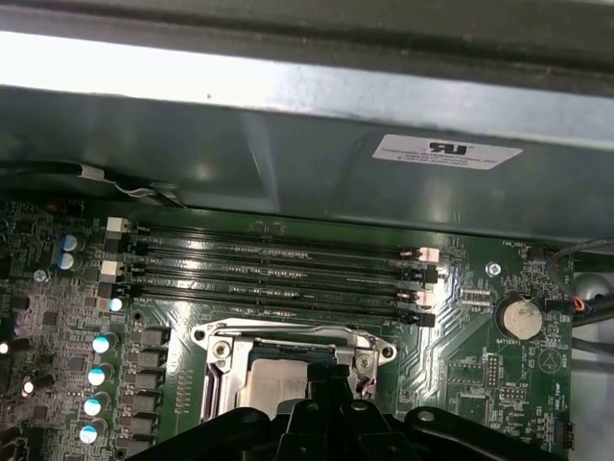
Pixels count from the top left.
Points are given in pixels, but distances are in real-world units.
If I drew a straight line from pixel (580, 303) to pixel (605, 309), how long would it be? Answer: That's roughly 1.9 in.
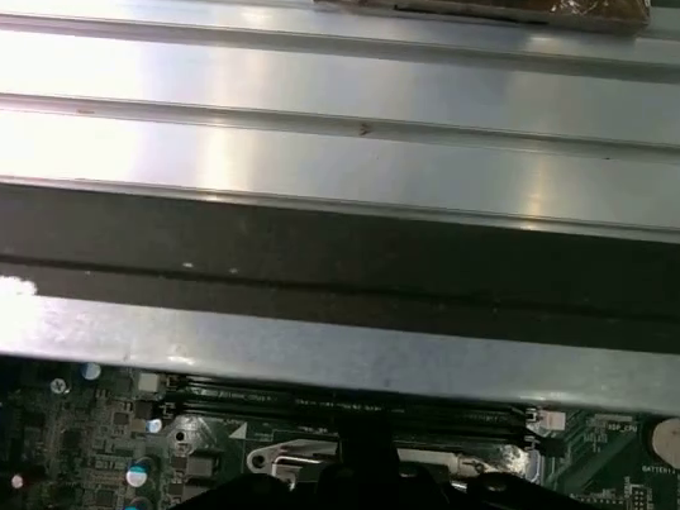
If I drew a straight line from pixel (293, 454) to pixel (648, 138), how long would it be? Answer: That's roughly 8.4 in.
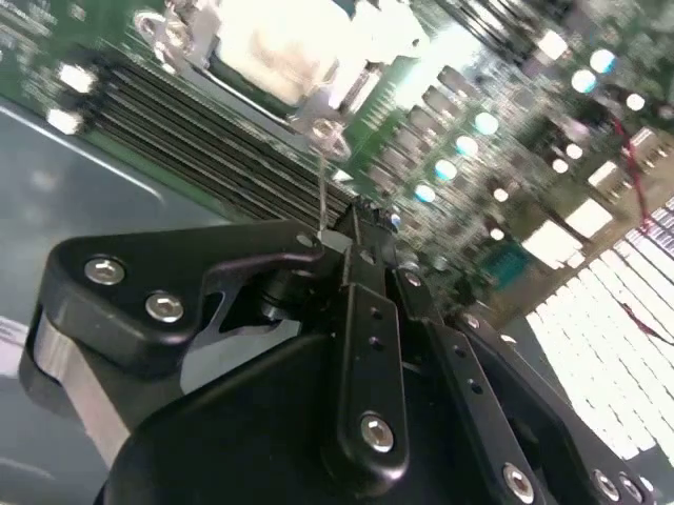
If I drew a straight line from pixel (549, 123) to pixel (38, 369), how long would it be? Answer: That's roughly 8.0 in.
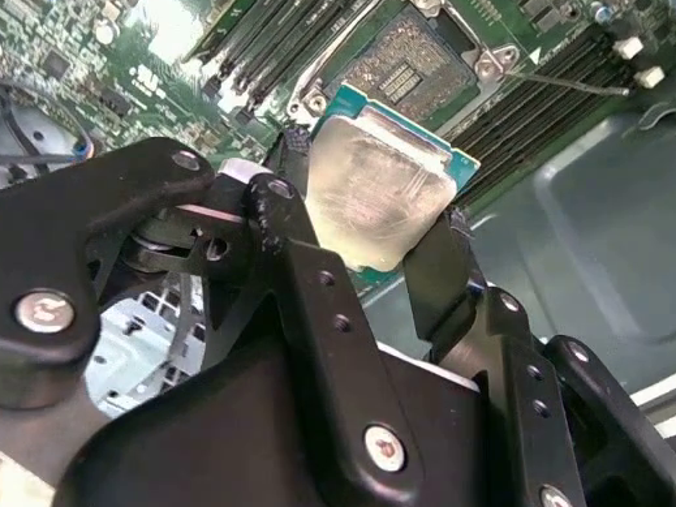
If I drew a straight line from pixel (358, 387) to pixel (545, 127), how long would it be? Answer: That's roughly 9.4 in.
